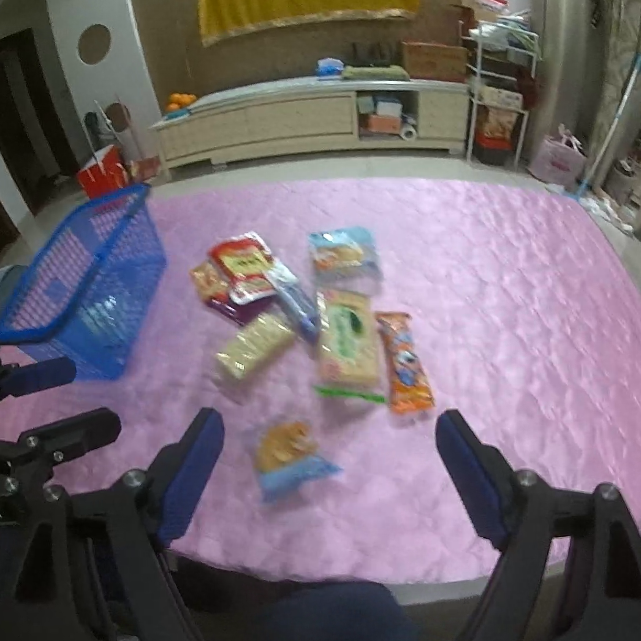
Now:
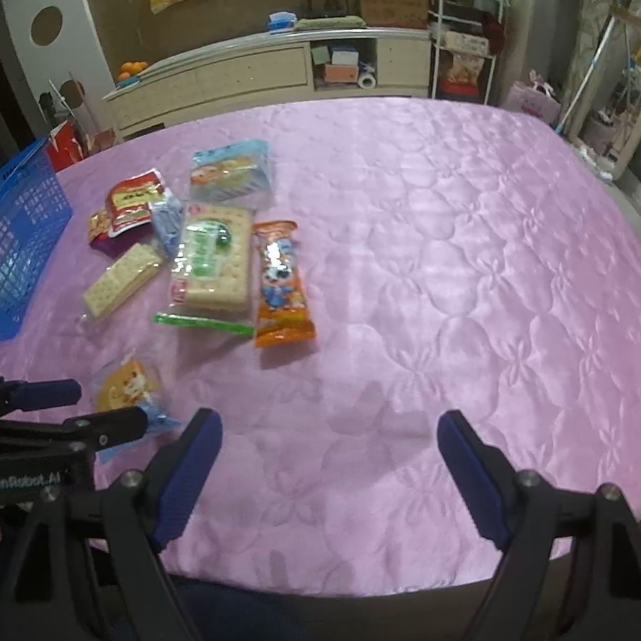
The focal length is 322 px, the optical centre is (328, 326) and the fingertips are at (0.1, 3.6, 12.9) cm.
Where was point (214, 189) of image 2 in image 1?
[334, 273]
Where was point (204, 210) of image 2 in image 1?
[334, 296]
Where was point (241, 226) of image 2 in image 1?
[365, 312]
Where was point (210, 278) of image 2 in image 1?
[353, 358]
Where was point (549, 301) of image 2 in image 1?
[579, 376]
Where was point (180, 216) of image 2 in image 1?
[310, 297]
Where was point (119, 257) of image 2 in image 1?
[247, 323]
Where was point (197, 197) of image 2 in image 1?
[323, 281]
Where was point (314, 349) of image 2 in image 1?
[431, 414]
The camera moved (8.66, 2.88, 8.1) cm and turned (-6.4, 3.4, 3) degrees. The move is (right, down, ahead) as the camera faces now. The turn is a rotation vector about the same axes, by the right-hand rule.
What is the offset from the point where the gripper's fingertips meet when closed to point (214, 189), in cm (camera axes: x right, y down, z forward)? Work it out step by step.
Same point in image 1: (334, 273)
Lens distortion: too large to triangulate
Estimated depth ~ 26.2 cm
Right of the camera ~ -10.5 cm
Down from the camera ~ -12.5 cm
From the fingertips = (right, down, depth) - fingertips = (-10.5, -12.5, 26.2) - (0.1, 3.6, 12.9) = (-10.6, -16.1, 13.3) cm
Is that point where the fingertips would close? no
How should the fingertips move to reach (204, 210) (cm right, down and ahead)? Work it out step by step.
Same point in image 1: (334, 296)
Lens distortion: too large to triangulate
Estimated depth ~ 23.8 cm
Right of the camera ~ -10.2 cm
Down from the camera ~ -9.5 cm
From the fingertips = (right, down, depth) - fingertips = (-10.2, -9.5, 23.8) - (0.1, 3.6, 12.9) = (-10.3, -13.1, 10.9) cm
Is that point where the fingertips would close? no
